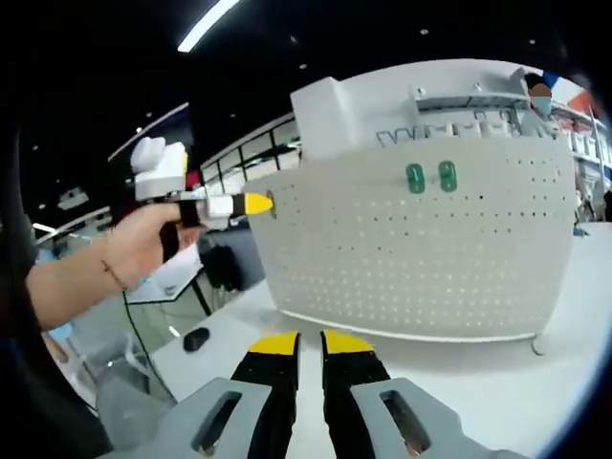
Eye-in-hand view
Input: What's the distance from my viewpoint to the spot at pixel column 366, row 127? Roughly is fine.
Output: About 2.4 m
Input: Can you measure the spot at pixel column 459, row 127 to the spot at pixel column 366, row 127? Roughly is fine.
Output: About 1.3 m
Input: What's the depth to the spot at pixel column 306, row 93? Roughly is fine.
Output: About 2.4 m
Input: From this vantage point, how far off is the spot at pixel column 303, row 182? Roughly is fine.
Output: About 0.4 m
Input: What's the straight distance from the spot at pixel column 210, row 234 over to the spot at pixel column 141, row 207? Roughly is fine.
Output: About 2.9 m
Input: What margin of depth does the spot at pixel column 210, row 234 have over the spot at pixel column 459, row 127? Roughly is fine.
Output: About 1.4 m
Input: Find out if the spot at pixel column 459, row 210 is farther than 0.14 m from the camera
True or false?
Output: True
